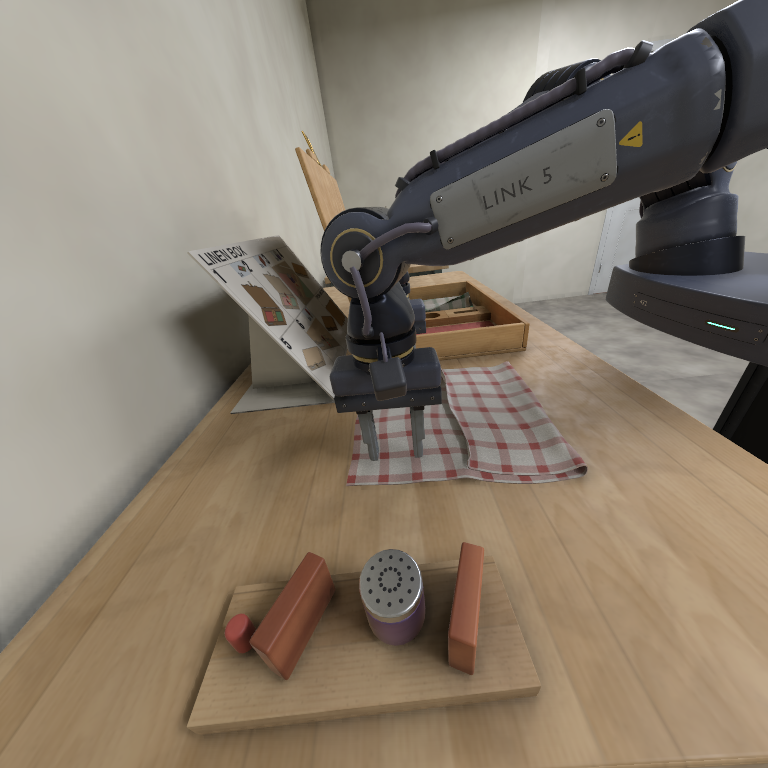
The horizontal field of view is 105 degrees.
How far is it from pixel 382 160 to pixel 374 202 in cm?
35.5

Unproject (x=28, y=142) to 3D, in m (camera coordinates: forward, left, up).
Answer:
(0.324, 0.393, 0.267)

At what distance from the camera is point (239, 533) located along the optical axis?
31.5cm

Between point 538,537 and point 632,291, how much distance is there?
0.567 meters

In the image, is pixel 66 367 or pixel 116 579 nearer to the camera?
pixel 116 579

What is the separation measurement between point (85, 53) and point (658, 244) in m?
0.963

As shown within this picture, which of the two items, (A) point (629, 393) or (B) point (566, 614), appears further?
(A) point (629, 393)

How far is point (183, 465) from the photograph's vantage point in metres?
0.422

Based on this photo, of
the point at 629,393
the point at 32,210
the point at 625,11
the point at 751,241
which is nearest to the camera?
the point at 32,210

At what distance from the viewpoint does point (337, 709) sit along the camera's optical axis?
18.0 centimetres

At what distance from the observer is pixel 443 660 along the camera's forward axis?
194 millimetres

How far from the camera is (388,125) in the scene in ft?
8.888

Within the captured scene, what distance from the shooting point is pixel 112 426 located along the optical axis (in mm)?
383

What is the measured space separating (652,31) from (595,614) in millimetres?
4352

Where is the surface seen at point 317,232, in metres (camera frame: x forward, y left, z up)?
(1.797, 0.407, 0.927)

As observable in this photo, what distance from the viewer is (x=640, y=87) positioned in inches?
6.03

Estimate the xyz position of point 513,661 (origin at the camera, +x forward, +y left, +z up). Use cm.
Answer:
(19.0, -8.4, -17.9)

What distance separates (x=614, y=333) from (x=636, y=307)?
2.456 meters

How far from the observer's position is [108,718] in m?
0.202

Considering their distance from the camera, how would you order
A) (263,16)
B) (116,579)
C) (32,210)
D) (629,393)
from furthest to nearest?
1. (263,16)
2. (629,393)
3. (32,210)
4. (116,579)

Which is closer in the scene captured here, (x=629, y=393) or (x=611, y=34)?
(x=629, y=393)

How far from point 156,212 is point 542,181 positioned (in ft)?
1.992

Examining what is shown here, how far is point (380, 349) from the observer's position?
0.845ft
